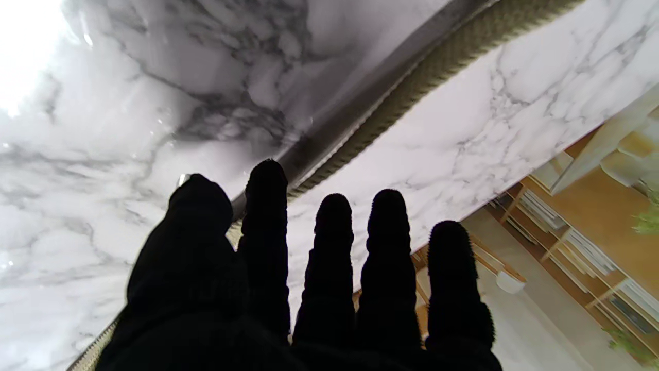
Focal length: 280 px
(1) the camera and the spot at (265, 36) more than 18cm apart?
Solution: no
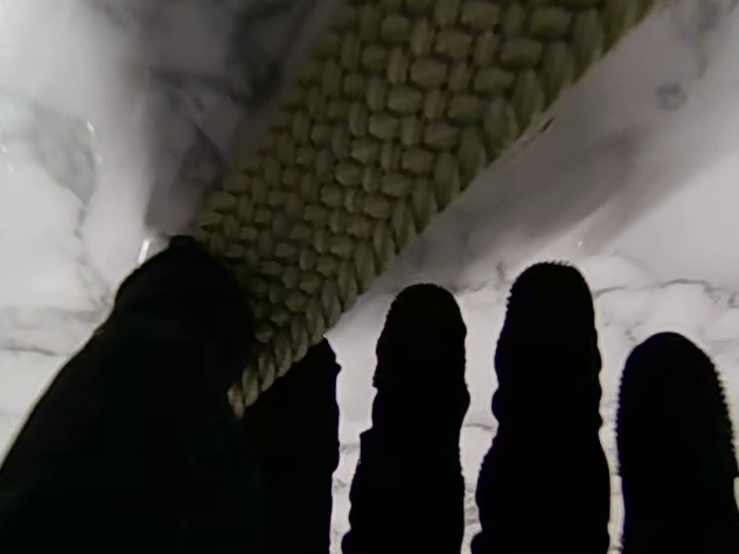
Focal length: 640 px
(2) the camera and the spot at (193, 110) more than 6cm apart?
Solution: yes
